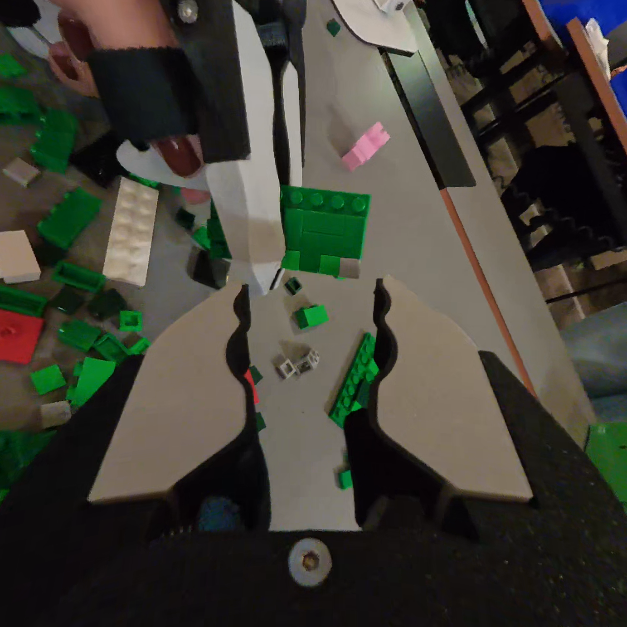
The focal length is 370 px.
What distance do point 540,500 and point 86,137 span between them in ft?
0.658

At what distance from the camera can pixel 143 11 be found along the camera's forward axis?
0.102 m

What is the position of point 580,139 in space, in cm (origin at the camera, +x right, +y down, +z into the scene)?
(93.9, -61.1, 126.7)

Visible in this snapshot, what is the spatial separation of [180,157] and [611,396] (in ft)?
2.746

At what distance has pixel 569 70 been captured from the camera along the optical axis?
136.1cm

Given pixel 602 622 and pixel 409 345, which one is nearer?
pixel 602 622

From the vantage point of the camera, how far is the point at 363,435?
7.66 inches

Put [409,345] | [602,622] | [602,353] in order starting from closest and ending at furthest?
1. [602,622]
2. [409,345]
3. [602,353]

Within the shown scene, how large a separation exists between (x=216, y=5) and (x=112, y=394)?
0.096 metres

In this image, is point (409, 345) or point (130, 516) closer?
point (130, 516)

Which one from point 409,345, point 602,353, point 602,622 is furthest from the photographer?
point 602,353

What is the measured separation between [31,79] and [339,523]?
24.3cm

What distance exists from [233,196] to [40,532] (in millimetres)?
95

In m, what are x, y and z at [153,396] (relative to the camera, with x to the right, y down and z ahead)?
(-0.035, 0.018, 0.080)

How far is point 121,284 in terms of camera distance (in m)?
0.151

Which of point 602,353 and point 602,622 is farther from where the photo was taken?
point 602,353

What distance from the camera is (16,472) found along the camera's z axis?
110mm

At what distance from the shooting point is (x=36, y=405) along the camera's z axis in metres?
0.123

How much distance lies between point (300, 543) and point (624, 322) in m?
0.848

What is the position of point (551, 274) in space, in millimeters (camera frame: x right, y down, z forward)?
(1995, -334, 3034)

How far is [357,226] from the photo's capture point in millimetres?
137

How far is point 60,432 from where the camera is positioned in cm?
7.2

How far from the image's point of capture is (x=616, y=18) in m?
1.346
